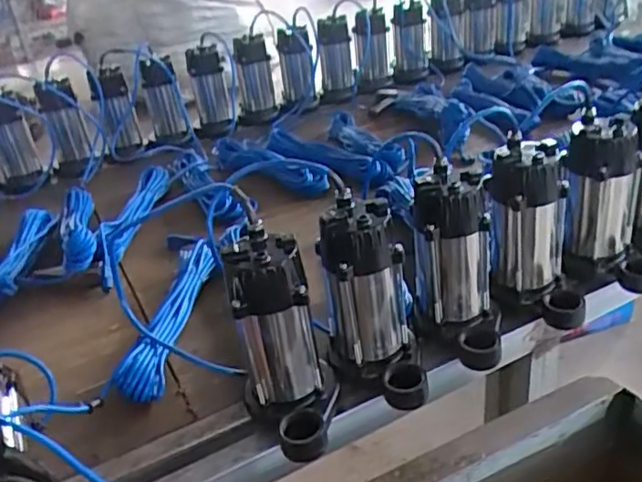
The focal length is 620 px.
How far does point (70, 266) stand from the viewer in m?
1.149

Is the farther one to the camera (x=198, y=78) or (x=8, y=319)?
(x=198, y=78)

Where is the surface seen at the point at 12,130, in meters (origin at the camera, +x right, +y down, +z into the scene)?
(-0.766, -0.273, 1.549)

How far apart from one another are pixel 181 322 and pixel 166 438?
253 mm

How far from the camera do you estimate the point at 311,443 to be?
0.723 metres

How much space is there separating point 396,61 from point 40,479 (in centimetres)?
162.1

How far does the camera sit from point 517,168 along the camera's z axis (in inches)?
32.96

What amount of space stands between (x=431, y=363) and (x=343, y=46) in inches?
44.59

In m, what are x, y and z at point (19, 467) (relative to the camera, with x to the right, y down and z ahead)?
(-0.317, 0.239, 0.657)

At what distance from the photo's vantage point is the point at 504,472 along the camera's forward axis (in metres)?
0.751

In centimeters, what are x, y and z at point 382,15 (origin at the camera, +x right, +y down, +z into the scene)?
(17.6, -64.3, 178.6)

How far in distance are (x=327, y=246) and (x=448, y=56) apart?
1482mm

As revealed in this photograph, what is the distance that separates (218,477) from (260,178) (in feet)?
2.916

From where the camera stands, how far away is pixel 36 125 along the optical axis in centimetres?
164.3

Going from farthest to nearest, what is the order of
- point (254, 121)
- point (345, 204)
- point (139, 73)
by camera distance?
point (254, 121) → point (139, 73) → point (345, 204)

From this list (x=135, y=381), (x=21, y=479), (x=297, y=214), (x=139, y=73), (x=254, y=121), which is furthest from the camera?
(x=254, y=121)

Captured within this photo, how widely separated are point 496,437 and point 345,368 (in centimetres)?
20.9

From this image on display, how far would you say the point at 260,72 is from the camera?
1.766 m

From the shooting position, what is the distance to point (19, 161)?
1592 mm

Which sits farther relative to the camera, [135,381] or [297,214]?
[297,214]

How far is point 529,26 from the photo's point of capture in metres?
2.137

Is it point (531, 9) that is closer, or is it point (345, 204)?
point (345, 204)

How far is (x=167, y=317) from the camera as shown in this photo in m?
1.030
